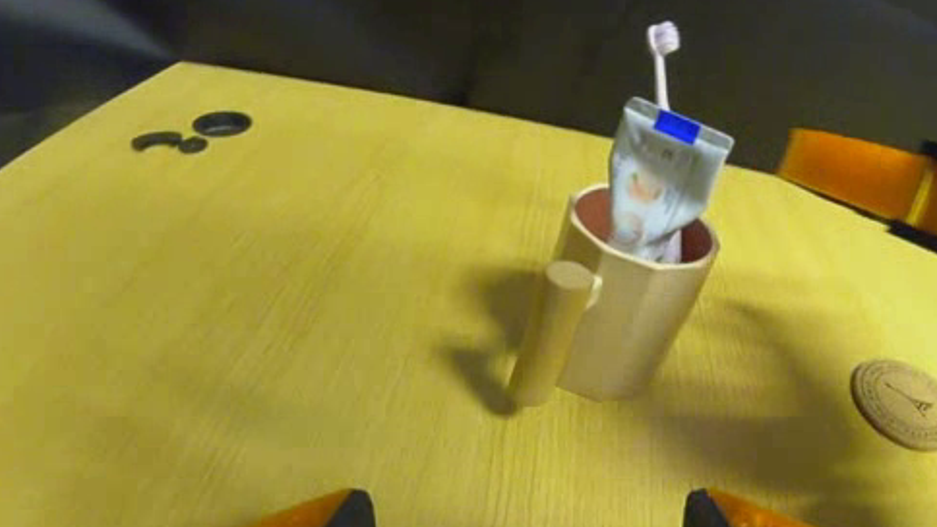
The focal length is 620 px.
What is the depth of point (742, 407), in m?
0.33
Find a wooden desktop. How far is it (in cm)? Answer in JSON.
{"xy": [173, 371], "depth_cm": 26.9}
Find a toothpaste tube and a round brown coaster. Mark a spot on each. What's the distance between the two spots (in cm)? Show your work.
Toothpaste tube: at (663, 181), depth ≈ 26.6 cm
Round brown coaster: at (903, 403), depth ≈ 35.1 cm
Offset across the image ≈ 24.6 cm
Depth offset = 35.1 - 26.6 = 8.5 cm
Distance = √(offset across the image² + depth offset²) = √(24.6² + 8.5²) = 26.0 cm
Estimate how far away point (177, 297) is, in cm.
31.3
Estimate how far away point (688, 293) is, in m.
0.29
